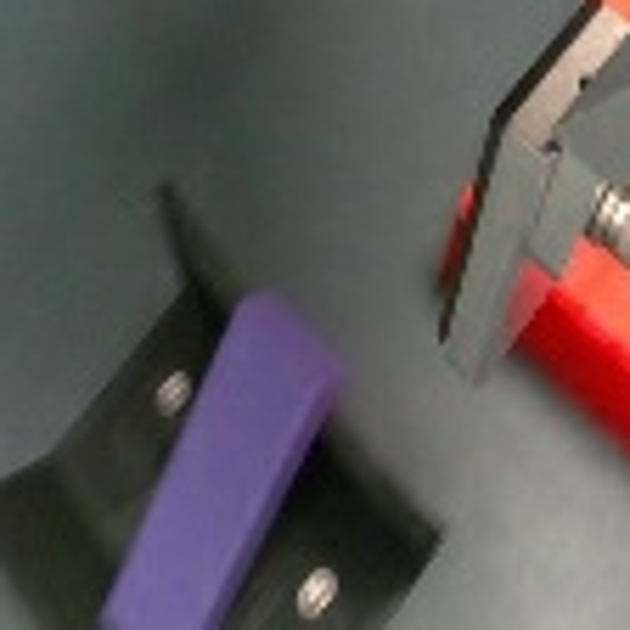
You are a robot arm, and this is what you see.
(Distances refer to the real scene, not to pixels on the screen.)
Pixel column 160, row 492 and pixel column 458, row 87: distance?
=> 18.0 cm
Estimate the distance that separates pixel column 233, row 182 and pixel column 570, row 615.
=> 17.6 cm
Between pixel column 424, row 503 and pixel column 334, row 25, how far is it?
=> 15.6 cm
